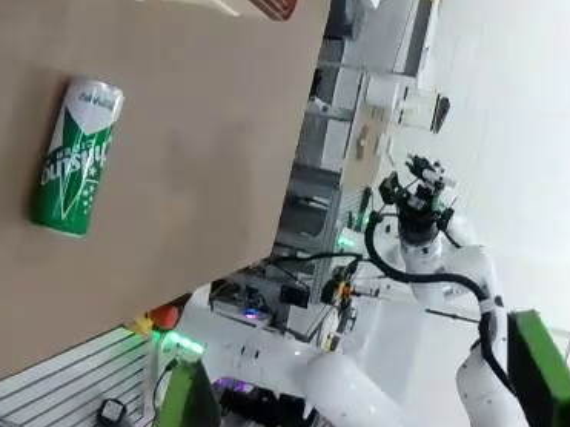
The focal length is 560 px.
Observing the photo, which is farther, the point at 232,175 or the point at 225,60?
the point at 232,175

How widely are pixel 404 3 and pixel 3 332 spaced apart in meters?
3.748

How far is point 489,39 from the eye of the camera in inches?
162.68

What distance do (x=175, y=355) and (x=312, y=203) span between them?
191.1 centimetres

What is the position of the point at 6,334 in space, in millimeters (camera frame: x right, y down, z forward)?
(-259, 114, 467)

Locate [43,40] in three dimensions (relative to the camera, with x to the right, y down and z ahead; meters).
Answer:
(-0.204, -0.140, 0.419)

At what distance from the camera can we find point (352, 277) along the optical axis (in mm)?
3206

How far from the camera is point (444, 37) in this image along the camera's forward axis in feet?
13.915

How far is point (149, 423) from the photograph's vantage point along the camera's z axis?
109.3 centimetres

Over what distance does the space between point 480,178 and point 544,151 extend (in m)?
0.572

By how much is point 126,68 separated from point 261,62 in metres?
0.368

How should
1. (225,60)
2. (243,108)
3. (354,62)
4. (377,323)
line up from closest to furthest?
1. (225,60)
2. (243,108)
3. (377,323)
4. (354,62)

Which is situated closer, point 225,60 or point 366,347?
point 225,60

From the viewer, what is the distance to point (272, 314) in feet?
9.811

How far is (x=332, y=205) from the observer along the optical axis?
108.91 inches

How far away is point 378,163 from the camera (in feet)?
10.180

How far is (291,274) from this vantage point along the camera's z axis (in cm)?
288.0
